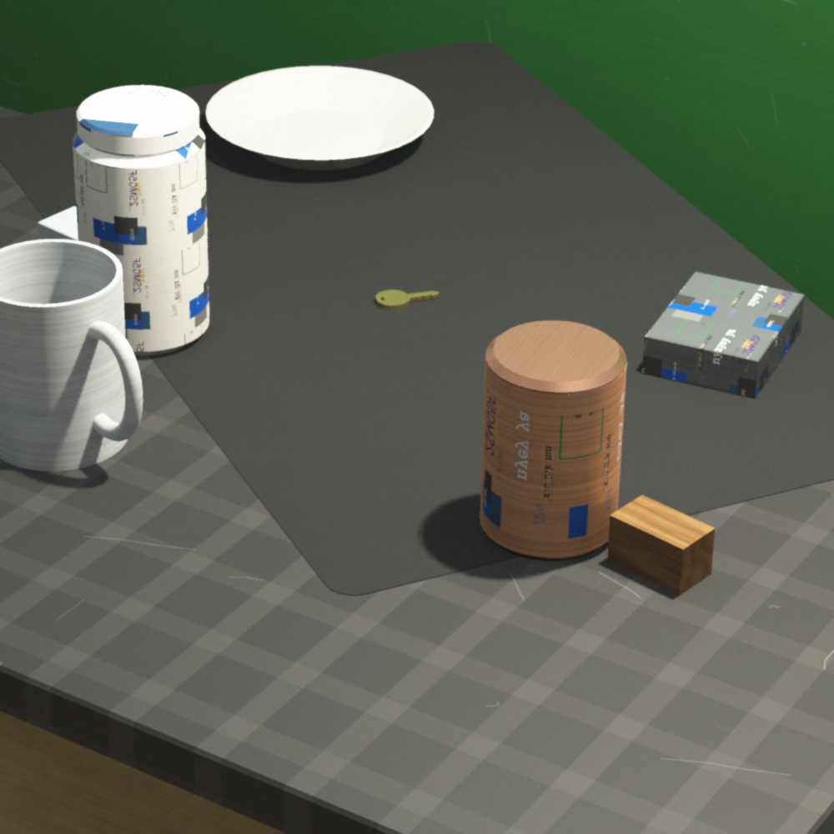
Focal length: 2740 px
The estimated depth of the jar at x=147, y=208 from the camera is 1.6 meters.
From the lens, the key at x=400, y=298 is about 1.7 meters away.
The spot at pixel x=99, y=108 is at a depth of 1.6 meters.
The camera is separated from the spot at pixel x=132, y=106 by 1.6 meters.
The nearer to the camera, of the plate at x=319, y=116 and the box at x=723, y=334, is the box.
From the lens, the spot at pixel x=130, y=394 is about 1.5 meters away.
